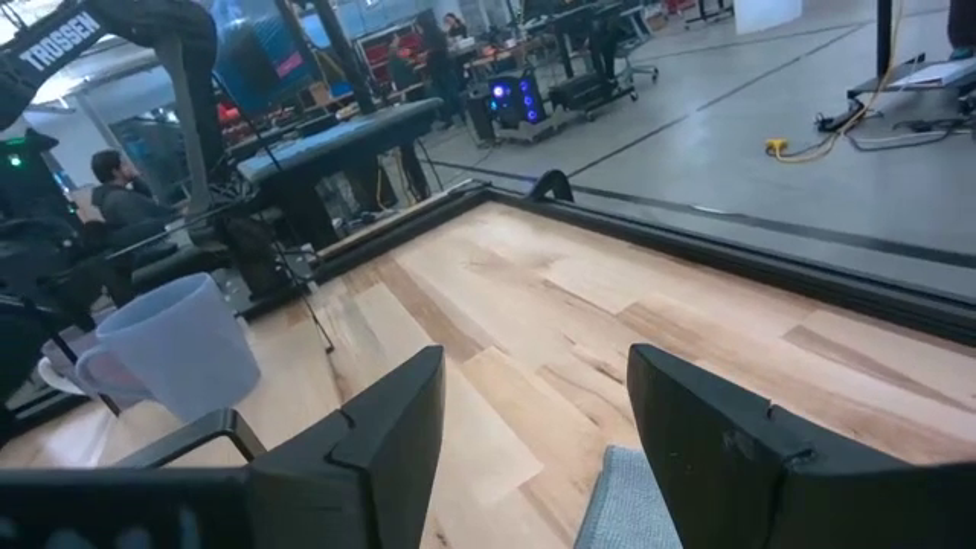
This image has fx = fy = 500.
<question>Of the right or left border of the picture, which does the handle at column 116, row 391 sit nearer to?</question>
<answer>Left.</answer>
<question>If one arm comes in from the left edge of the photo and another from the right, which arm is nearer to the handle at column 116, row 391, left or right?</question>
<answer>Left.</answer>
